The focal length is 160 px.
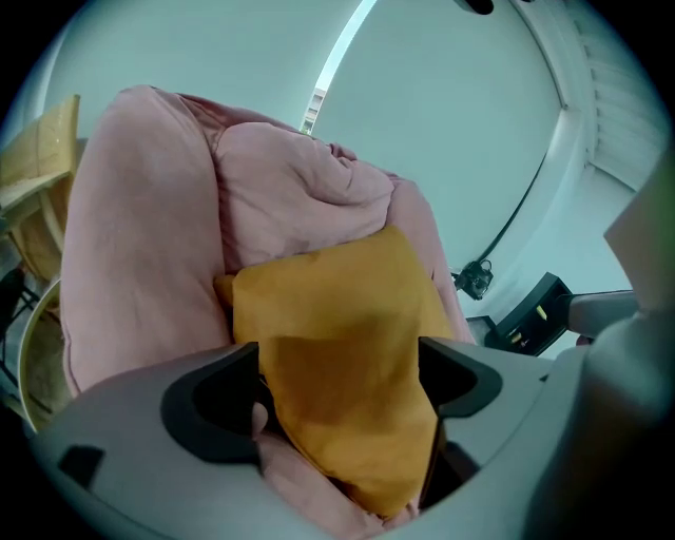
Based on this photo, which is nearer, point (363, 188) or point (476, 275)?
point (363, 188)

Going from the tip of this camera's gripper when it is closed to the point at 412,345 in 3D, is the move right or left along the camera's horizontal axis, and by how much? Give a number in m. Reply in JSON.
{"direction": "right", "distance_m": 0.082}

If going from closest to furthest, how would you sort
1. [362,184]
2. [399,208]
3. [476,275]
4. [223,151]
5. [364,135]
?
[223,151] → [362,184] → [399,208] → [364,135] → [476,275]

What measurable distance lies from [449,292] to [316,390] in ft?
1.385

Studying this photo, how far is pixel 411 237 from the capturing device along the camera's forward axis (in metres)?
0.382

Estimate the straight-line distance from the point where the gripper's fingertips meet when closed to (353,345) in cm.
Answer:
5.5

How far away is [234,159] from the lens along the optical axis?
0.138 metres

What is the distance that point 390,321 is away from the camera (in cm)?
18.1

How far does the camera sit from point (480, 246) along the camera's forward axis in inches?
45.41

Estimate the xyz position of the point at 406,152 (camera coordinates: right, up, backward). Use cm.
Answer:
(27.6, 48.0, -54.9)

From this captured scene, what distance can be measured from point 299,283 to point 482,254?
1.822 m

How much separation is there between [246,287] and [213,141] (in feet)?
0.564

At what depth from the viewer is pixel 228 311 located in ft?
0.476

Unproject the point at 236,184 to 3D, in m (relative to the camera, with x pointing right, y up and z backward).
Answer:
(-0.116, 0.094, -0.149)

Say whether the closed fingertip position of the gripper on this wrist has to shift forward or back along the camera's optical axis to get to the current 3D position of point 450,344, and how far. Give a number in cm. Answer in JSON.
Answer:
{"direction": "back", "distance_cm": 3.5}

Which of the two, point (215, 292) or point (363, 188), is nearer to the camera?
point (215, 292)

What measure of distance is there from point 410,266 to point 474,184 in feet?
3.139

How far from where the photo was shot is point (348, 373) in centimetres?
14.5

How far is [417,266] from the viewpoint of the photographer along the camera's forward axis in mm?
265

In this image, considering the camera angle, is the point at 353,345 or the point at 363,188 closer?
the point at 353,345

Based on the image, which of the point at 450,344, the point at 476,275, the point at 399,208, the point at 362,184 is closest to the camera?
the point at 450,344

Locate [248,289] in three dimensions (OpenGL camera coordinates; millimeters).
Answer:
(-88, -21, -139)

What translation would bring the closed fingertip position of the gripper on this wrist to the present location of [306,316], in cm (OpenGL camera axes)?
(-4.0, 0.6, -3.7)

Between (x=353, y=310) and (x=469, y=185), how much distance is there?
3.478ft

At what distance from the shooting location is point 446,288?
1.282ft

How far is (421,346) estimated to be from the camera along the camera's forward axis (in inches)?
3.62

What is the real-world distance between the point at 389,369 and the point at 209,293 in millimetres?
204
